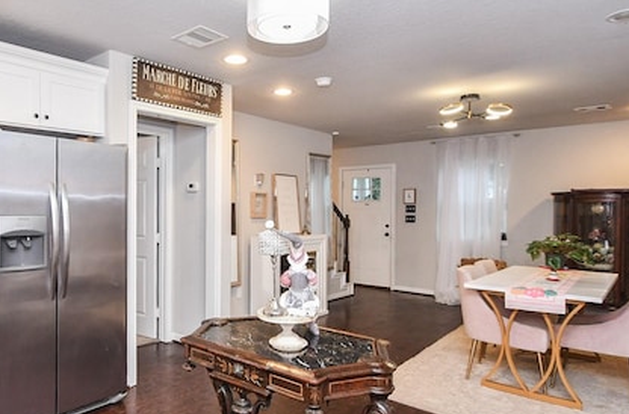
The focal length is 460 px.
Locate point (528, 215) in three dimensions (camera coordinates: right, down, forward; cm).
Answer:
(293, 13, 683)

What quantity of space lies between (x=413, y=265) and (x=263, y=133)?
11.8 ft

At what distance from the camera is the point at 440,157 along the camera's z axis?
293 inches

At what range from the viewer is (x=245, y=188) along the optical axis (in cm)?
533

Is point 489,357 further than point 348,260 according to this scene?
No

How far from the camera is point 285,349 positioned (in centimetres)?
208

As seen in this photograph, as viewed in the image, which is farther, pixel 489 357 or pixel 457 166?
pixel 457 166

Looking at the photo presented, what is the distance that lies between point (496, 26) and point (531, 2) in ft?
1.05

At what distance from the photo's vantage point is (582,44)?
11.2 ft

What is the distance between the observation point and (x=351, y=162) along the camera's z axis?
8.44 m

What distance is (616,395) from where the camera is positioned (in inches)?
148

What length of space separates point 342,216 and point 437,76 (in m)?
3.88

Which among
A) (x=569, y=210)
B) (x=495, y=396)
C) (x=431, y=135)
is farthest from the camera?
(x=431, y=135)

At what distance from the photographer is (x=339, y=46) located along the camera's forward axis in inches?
129

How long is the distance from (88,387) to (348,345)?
180 centimetres

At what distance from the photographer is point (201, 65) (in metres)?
3.57

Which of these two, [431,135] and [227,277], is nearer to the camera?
[227,277]

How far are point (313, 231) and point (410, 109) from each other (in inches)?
88.1

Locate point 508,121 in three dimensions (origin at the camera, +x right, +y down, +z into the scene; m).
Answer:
(2.42, -1.07, 6.23)

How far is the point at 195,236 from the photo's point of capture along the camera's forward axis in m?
4.29

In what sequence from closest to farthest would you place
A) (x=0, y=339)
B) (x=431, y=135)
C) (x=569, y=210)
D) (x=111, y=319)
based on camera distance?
1. (x=0, y=339)
2. (x=111, y=319)
3. (x=569, y=210)
4. (x=431, y=135)

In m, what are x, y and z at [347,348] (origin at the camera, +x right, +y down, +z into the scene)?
(0.15, 0.68, 2.21)

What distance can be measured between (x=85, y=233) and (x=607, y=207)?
5.74 metres
